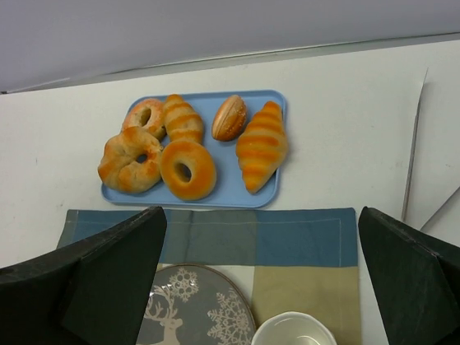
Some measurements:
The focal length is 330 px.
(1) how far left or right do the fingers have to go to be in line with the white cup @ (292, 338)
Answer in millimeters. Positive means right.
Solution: +36
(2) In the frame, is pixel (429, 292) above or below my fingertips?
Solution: Below.
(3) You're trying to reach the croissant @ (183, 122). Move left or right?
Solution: left
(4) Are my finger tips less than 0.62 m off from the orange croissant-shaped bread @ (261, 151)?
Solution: Yes.
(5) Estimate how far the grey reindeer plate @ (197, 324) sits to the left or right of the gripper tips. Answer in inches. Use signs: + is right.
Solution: -3.2
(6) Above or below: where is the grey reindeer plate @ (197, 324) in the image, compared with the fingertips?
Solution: Below.
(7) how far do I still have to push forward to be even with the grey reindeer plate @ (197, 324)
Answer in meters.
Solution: 0.039
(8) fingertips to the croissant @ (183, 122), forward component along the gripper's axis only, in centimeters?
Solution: 32.7
